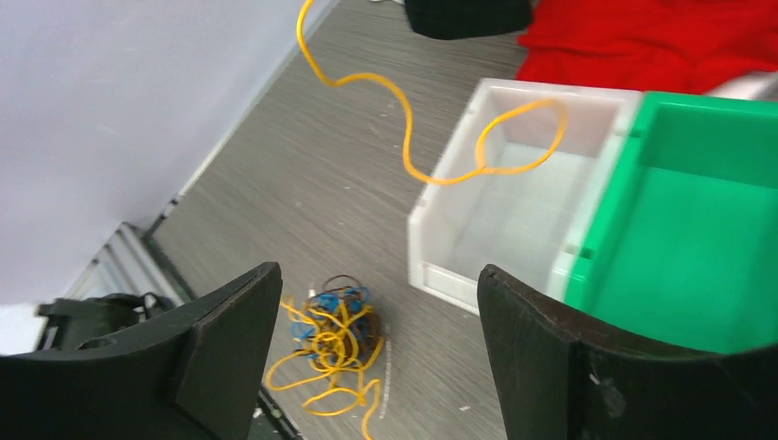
Prompt: The white bin at (509, 222), relative to the gripper: left side or right side?
Response: right

Prompt: How far back from the lens is the white bin at (509, 222) in cm?
Response: 35.2 centimeters

